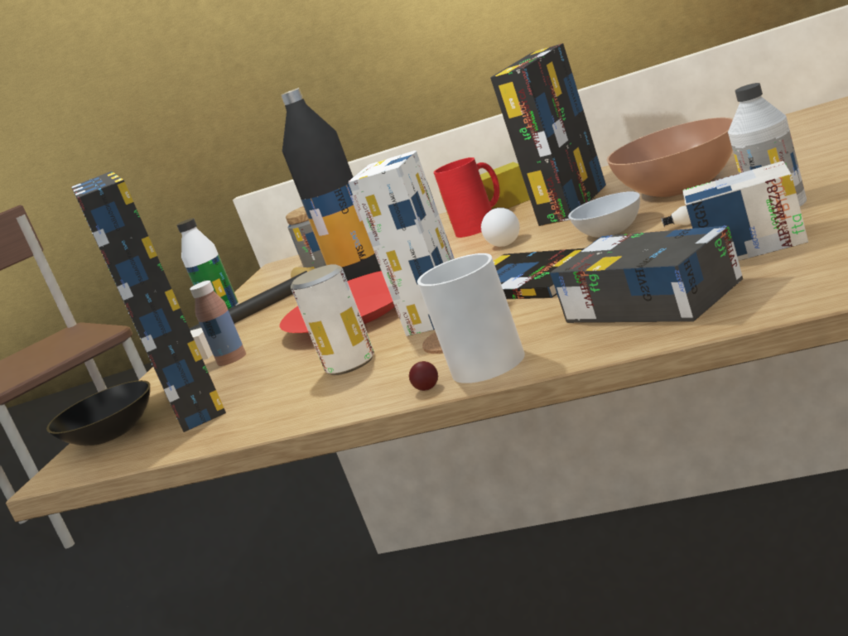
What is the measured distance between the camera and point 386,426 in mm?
1142

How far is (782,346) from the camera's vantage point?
3.325 feet

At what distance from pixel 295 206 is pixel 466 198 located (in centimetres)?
44.1

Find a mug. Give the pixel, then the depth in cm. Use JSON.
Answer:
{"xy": [471, 318], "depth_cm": 111.2}

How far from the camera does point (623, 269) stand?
111.8cm

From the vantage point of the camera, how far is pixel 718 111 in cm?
179.5

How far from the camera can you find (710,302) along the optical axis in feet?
3.627

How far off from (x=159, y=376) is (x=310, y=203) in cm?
44.9

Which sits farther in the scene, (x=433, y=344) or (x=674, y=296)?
(x=433, y=344)

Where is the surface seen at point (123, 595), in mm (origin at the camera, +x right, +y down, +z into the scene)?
(-699, 645, 2520)

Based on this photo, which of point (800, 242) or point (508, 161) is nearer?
point (800, 242)

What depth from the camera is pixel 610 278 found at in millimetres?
1135

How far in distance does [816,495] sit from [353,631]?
0.885m

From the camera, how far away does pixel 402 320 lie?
4.450 ft

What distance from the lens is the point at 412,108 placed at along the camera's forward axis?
403.9cm

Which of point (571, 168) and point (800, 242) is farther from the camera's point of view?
point (571, 168)

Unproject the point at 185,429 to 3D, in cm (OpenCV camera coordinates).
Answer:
(-29.0, 13.5, 131.1)

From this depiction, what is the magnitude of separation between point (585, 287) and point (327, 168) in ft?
1.914

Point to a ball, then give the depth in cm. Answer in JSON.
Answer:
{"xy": [423, 375], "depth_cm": 114.6}
